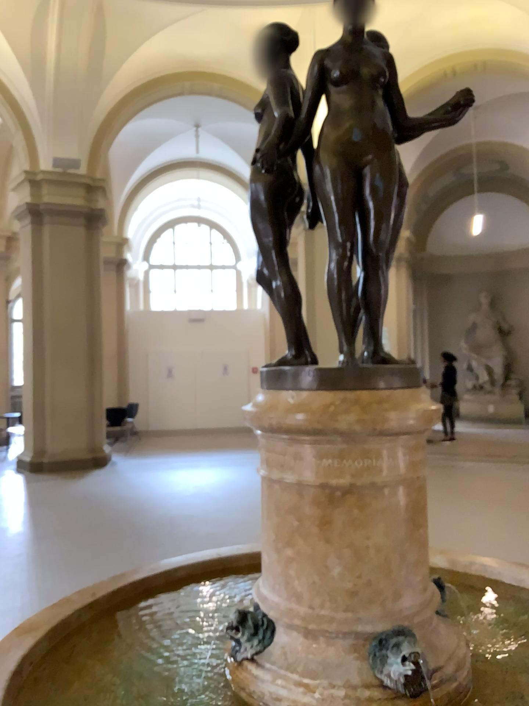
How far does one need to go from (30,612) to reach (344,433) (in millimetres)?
3382

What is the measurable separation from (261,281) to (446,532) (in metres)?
2.13

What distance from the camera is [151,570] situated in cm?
223

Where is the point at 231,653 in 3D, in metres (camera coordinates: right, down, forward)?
(-0.09, 0.77, 1.50)

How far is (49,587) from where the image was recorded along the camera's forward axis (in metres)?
4.19

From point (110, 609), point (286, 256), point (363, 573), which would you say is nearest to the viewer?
point (363, 573)

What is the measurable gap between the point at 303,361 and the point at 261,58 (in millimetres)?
853

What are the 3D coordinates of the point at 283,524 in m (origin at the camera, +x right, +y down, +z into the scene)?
(0.05, 0.43, 1.47)

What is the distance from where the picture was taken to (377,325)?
1.60m

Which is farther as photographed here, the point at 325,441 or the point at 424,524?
the point at 424,524

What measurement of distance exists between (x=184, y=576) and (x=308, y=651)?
997mm

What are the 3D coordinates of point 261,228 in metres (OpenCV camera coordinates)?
(-0.01, -0.33, 1.60)

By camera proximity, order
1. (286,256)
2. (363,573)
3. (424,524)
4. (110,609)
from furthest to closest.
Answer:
(110,609), (286,256), (424,524), (363,573)

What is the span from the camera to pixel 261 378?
5.12 ft

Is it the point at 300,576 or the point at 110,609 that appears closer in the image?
the point at 300,576

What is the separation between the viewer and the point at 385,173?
1465mm

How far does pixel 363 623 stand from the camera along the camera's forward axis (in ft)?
4.60

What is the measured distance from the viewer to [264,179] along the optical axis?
59.6 inches

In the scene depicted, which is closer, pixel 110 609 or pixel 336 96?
pixel 336 96

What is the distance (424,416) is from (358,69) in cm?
87

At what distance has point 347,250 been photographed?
147cm

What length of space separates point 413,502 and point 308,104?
1.06 m

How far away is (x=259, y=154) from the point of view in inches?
58.5
